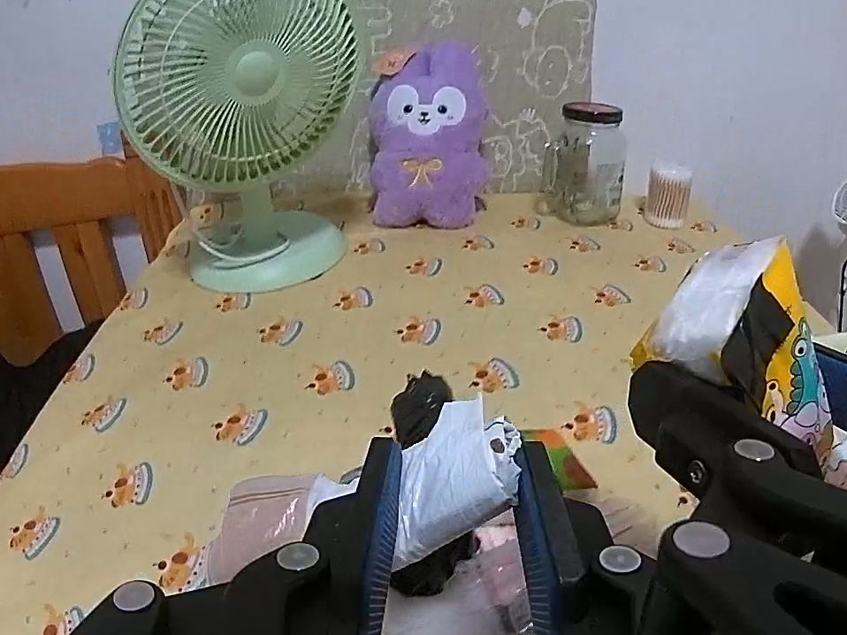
Would the left-right distance between the green desk fan and the purple plush toy start shrinking if the green desk fan rolled toward the left of the picture?
No.
Which direction, right or left, would the green desk fan need to go to end up on the other side of the purple plush toy as seen by the camera?
Right.
Would the purple plush toy need a longer hook than the green desk fan to pull it in to the camera?
Yes.
If the camera moved only as far as the green desk fan is away, would it still fall short of the purple plush toy?
Yes.
